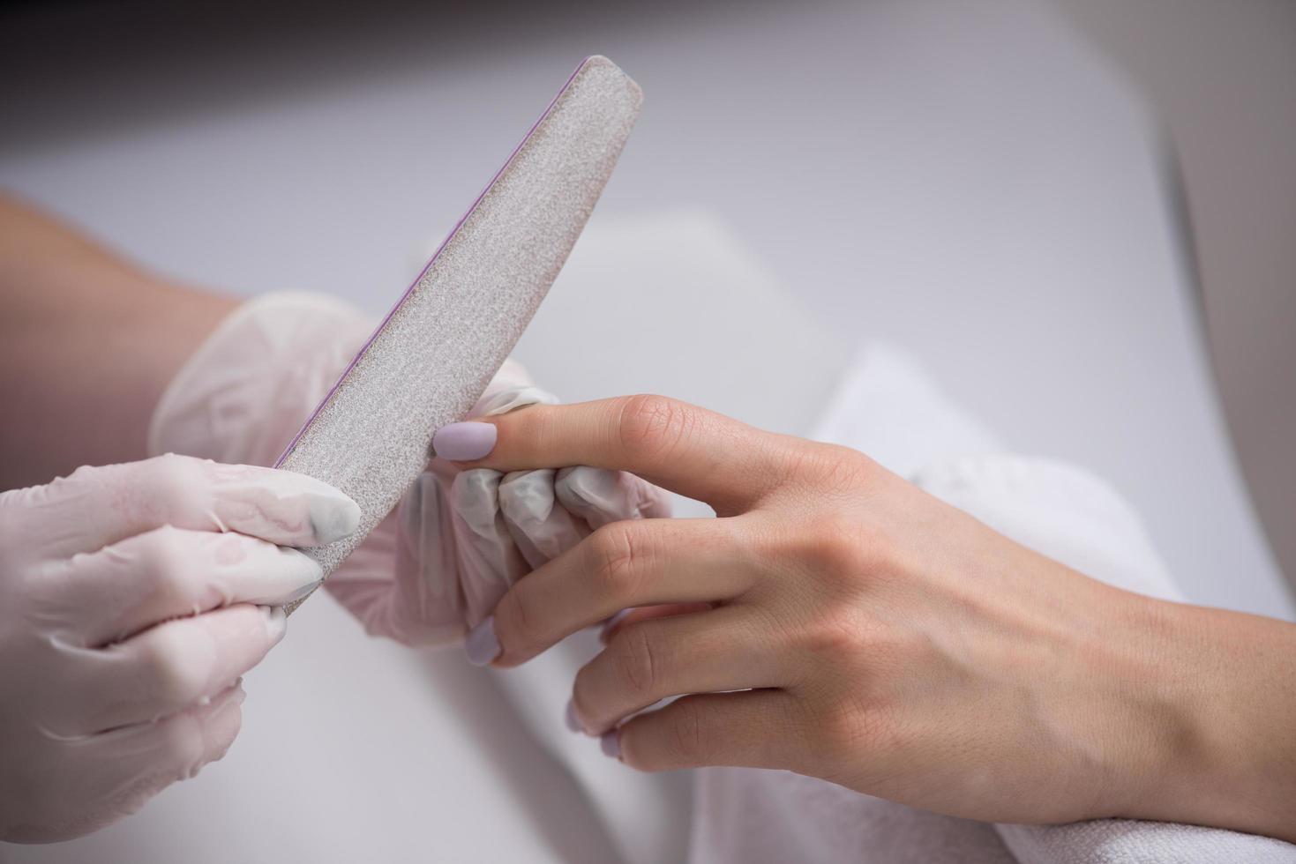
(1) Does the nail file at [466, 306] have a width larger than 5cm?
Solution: No
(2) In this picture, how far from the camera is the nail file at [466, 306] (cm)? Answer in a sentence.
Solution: The camera sees the nail file at [466, 306] at a depth of 27.4cm.
